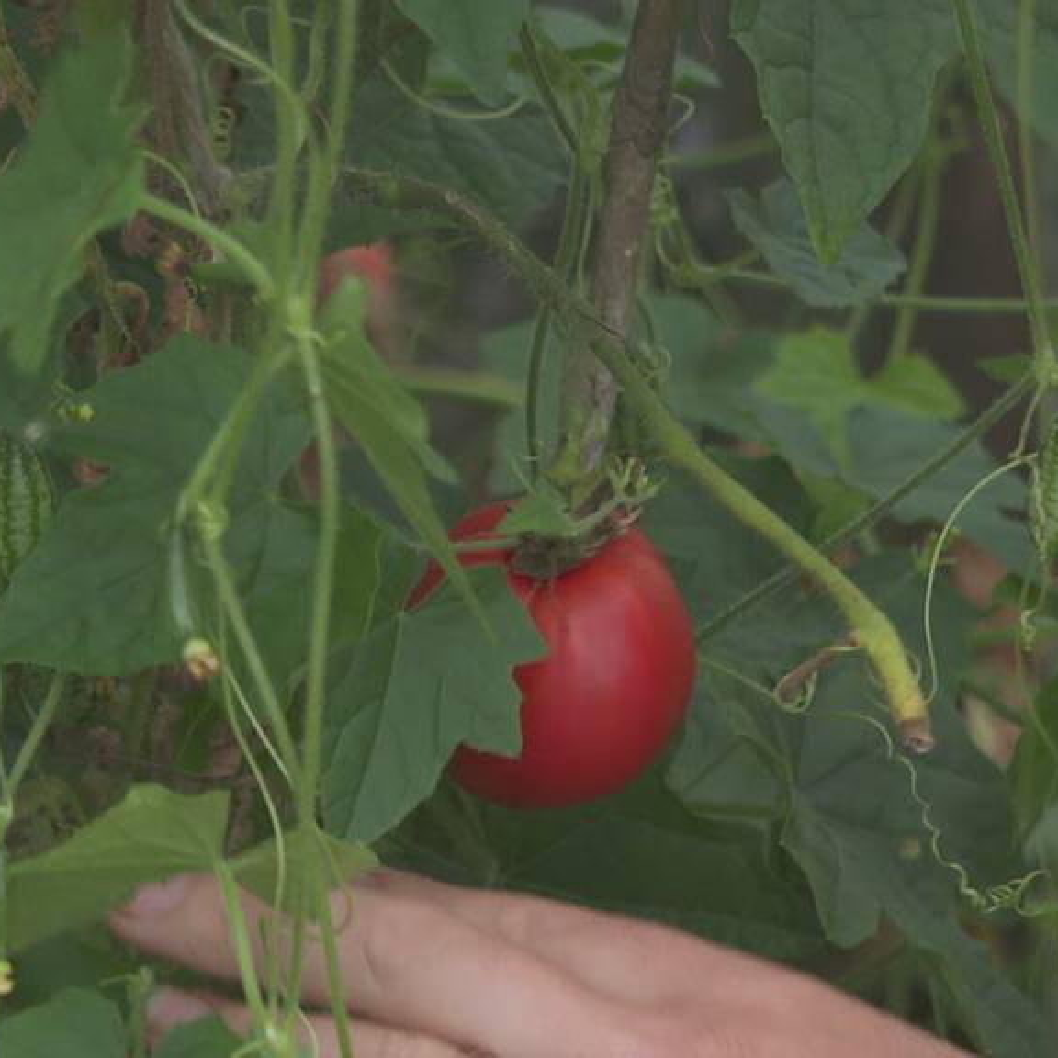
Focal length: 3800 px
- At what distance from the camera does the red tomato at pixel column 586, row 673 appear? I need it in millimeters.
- 612 millimeters
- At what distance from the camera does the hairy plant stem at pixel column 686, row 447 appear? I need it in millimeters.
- 598 millimeters
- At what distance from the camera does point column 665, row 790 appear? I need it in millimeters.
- 715 millimeters
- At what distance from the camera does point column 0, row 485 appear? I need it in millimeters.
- 564 millimeters
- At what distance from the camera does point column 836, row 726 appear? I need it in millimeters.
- 702 millimeters
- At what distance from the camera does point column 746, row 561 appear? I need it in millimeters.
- 725 millimeters
